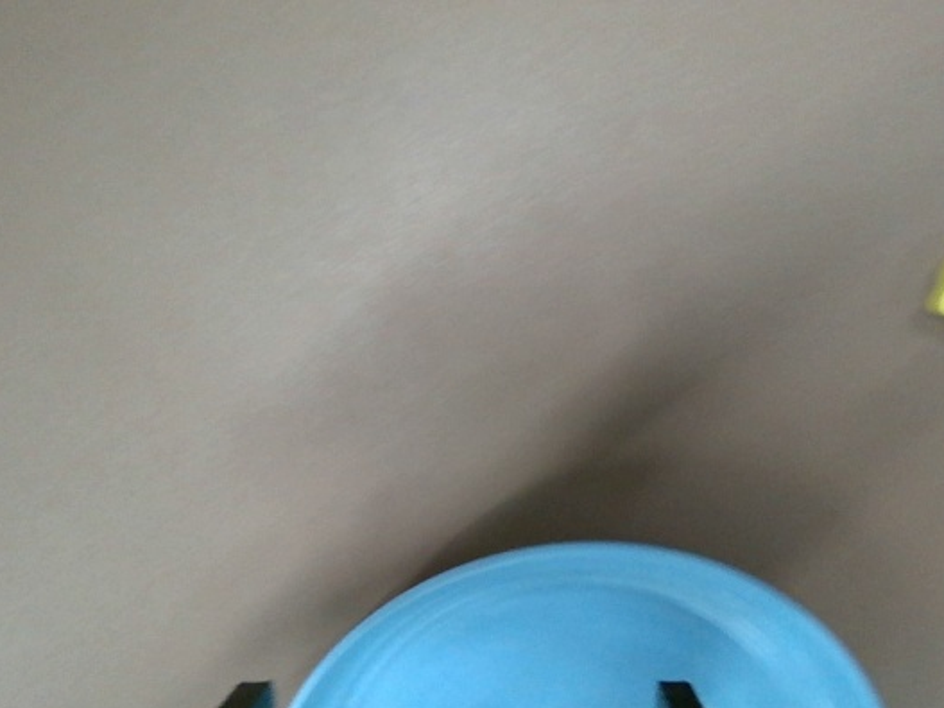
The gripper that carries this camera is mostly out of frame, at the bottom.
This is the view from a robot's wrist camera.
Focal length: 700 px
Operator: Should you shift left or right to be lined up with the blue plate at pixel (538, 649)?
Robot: Right, as far as I can tell.
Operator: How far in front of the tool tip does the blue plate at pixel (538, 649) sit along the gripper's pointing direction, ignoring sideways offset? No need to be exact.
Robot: Roughly 2 inches.
